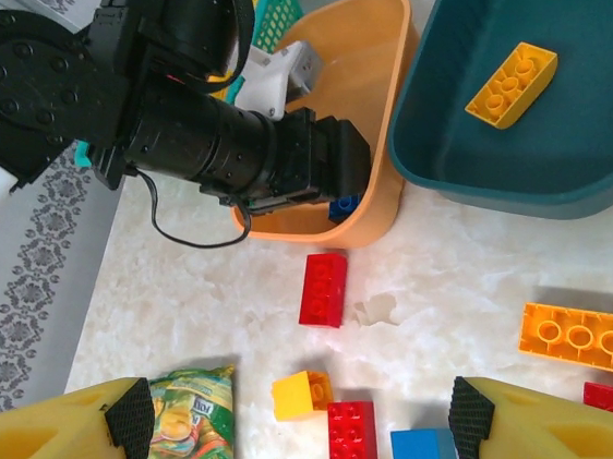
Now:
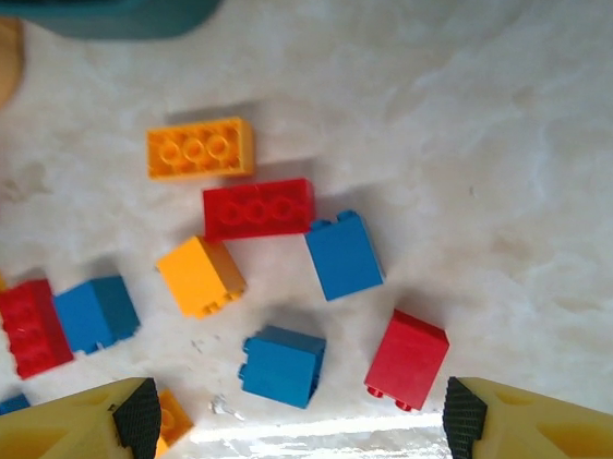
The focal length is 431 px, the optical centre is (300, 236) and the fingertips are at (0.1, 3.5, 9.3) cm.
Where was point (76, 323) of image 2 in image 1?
out of view
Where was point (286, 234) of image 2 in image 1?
out of view
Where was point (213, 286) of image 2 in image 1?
out of view
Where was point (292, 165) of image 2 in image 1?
out of view
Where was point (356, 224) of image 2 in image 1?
out of view
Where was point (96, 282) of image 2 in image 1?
[437, 434]
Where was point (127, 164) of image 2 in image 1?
[482, 322]
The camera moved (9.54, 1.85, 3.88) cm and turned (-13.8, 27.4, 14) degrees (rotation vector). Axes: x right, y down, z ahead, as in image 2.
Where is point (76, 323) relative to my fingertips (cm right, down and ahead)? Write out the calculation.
Same point in image 1: out of view, so can't triangulate
Depth ≈ 26.8 cm
Right of the camera = (x − centre x) × depth ÷ focal length = (76 − 300) × 26.8 ÷ 431 = -13.9 cm
Down from the camera = (y − centre y) × depth ÷ focal length = (323 − 236) × 26.8 ÷ 431 = 5.4 cm
Offset = (right, down, depth) − fingertips = (-13.9, 5.4, 26.8) − (0.1, 3.5, 9.3) = (-14.0, 1.9, 17.5) cm
If I closed now, would that point be between the fingertips? no
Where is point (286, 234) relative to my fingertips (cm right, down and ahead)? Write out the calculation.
Same point in image 1: out of view, so can't triangulate
Depth ≈ 24.5 cm
Right of the camera = (x − centre x) × depth ÷ focal length = (286 − 300) × 24.5 ÷ 431 = -0.8 cm
Down from the camera = (y − centre y) × depth ÷ focal length = (234 − 236) × 24.5 ÷ 431 = -0.1 cm
Offset = (right, down, depth) − fingertips = (-0.8, -0.1, 24.5) − (0.1, 3.5, 9.3) = (-0.9, -3.6, 15.2) cm
If I closed now, would that point be between the fingertips? no
